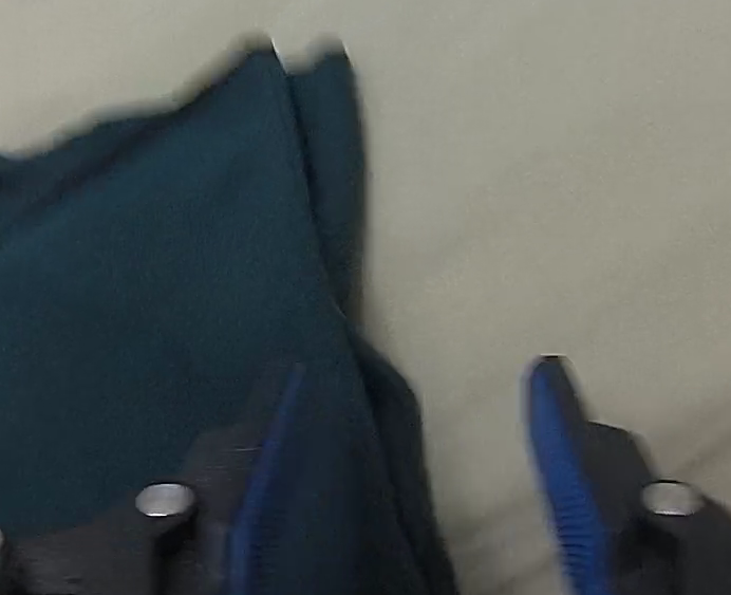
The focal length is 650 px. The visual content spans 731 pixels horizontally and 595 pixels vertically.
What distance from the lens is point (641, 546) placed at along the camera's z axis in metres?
0.08

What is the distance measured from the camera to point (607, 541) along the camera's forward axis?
0.08m

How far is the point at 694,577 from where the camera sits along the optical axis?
66 mm

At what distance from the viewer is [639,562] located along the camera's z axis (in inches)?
2.95

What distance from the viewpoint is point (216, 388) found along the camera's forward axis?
0.19 m

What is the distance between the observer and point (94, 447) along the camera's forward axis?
0.20m

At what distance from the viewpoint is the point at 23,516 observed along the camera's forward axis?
202mm

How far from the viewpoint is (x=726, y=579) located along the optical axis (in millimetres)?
65

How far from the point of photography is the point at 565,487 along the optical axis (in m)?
0.09
